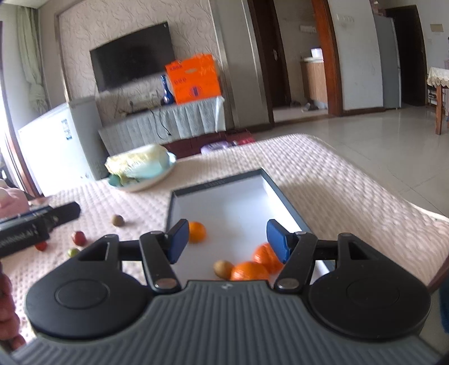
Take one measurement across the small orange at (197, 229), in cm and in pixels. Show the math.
Real size ≈ 3.2 cm
Edge pixels: (197, 221), (197, 243)
Apparent size = 243 − 221 = 22 px
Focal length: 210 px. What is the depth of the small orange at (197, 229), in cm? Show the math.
Depth = focal length × real size ÷ apparent size = 210 × 3.2 ÷ 22 = 30.5 cm
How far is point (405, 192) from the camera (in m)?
0.915
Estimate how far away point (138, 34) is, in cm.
163.1
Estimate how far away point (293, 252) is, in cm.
7.4
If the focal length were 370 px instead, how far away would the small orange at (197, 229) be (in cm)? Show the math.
Depth = focal length × real size ÷ apparent size = 370 × 3.2 ÷ 22 = 53.8 cm
